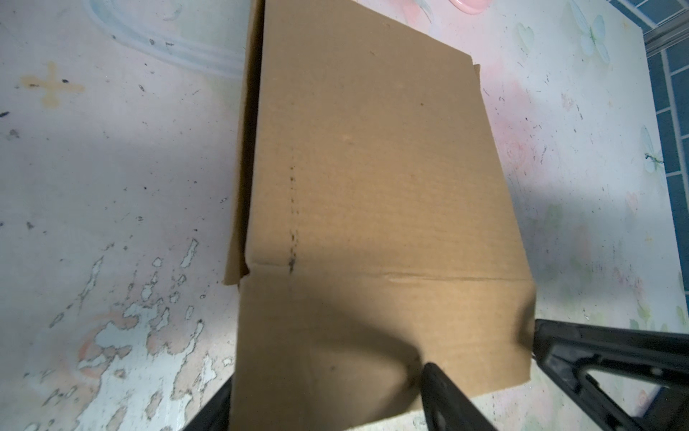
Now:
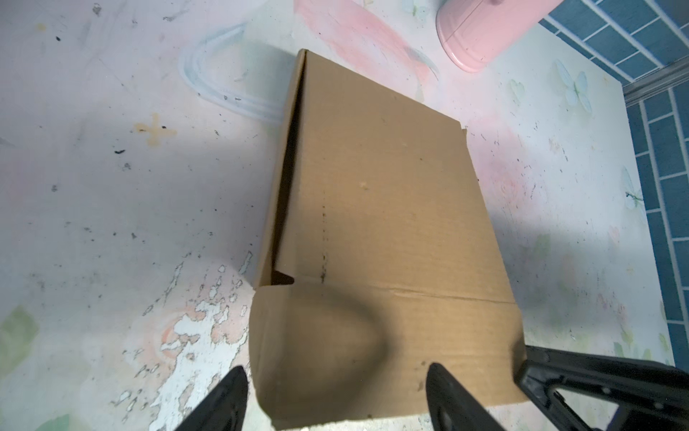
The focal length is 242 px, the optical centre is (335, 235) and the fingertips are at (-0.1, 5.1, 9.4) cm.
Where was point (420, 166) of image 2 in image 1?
[421, 113]
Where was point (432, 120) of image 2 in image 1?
[436, 53]
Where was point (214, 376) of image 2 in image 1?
[153, 395]
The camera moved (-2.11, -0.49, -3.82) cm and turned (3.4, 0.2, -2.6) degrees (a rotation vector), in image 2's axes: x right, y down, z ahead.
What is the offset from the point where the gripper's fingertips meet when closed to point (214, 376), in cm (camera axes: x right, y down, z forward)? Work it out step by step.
In image 1: (153, 395)
Lens distortion: small
Corrected for the turn = (153, 395) rotated by (-3.4, -0.2, 2.6) degrees = (136, 408)
Shift in x = 136 - 214 = -78 px
Pixels from centre = 136 - 335 = -199 px
Depth = (focal length × move right - pixels from centre × move ahead) / shift = (242 × (-2.11) - (-199) × (-3.82)) / (-78) = (-510.62 - 760.18) / (-78) = -1270.8 / (-78) = 16.3 cm
Right of the camera ≈ -8.2 cm
Down from the camera ≈ 8.8 cm
Offset = (right, down, depth) - fingertips = (-8.2, 8.8, 16.3) - (-0.1, 5.1, 9.4) = (-8.1, 3.7, 6.9) cm
Would closing now pinch that exact spot? no
